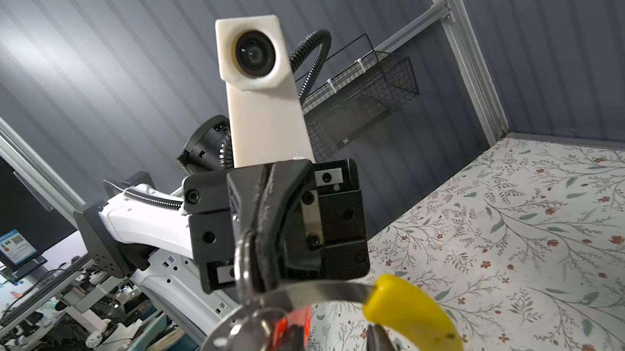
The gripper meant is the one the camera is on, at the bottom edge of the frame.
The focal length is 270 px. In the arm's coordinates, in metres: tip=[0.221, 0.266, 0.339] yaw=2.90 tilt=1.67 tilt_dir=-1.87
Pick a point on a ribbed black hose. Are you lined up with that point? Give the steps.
Ribbed black hose: at (150, 200)
Spot straight below the gripper: (331, 339)
Gap right in the picture ≈ -0.226 m
Gap up in the picture ≈ 0.248 m
Picture right, in the arm's axes = (cos(yaw), sin(yaw)) = (cos(2.90), sin(2.90)) = (-0.971, 0.239)
Picture up, in the arm's axes = (-sin(yaw), cos(yaw)) = (-0.239, -0.971)
Move = gap right × picture right + gap up × picture up = -0.226 × (-0.971, 0.239) + 0.248 × (-0.239, -0.971) = (0.160, -0.295) m
New position = tip + move = (0.221, 0.266) + (0.160, -0.295) = (0.381, -0.029) m
Distance to move = √(0.160² + (-0.295)²) = 0.336 m
Lined up (within 0.02 m)? 0.336 ≥ 0.02, so no
